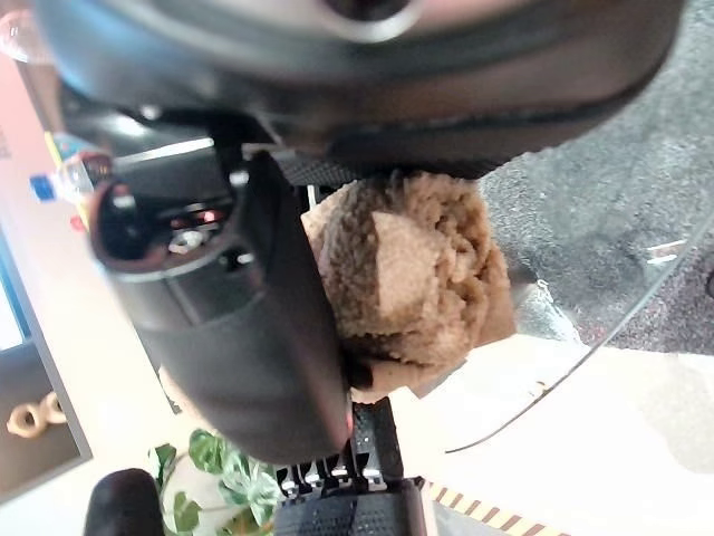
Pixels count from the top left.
Operator: I need to know which of point (285, 402) and point (596, 57) is farther from the camera.
Robot: point (285, 402)
Operator: I'd like to know the distance between point (325, 108) and point (309, 413). Use centimetres. Round it.
Robot: 7
Operator: Please tell me the depth of point (308, 262) as seen from the camera. Use centimetres. Round it.
Robot: 7
Operator: nearer the camera? point (325, 108) or point (703, 266)
Robot: point (325, 108)
Operator: How far away from the viewer does point (684, 96) sit, in centimetres? Round it.
Robot: 38
Operator: How far into the scene is point (309, 413), counting from the camera, in centimetres? Round it.
Robot: 8
